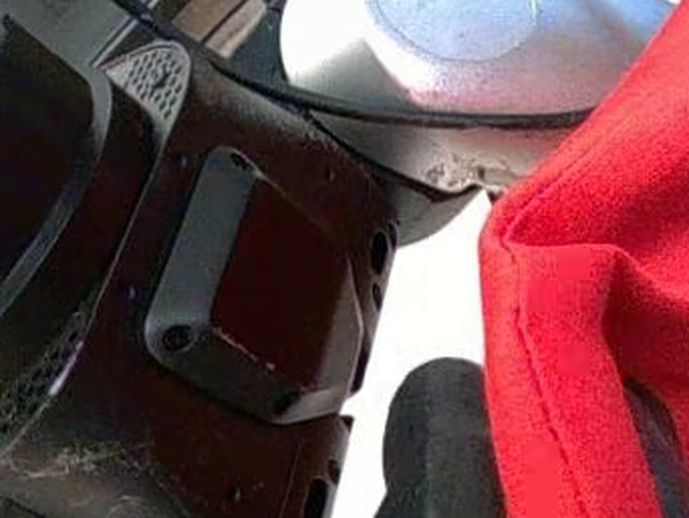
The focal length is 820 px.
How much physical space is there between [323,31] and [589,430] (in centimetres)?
22.2

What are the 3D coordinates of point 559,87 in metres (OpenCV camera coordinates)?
(0.070, -0.056, 0.264)

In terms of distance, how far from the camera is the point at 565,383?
62 millimetres

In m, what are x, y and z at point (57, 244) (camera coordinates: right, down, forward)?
(-0.048, -0.002, 0.143)

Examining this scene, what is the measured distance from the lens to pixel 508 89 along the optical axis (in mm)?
258

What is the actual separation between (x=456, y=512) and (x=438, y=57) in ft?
0.688

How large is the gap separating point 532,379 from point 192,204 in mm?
108

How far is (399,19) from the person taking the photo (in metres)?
0.254

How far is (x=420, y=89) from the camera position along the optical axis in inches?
9.97

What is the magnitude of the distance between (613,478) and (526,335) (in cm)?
1.3

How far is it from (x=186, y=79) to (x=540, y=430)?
0.141 meters

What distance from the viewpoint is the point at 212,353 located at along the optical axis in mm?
149

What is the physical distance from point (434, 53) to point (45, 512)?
169mm

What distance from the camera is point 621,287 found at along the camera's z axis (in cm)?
7.3

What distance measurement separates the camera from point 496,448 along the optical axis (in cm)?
6.3

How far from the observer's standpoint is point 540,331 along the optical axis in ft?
0.213

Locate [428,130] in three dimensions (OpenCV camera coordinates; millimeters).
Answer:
(26, -40, 260)

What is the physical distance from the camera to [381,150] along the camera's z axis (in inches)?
10.48
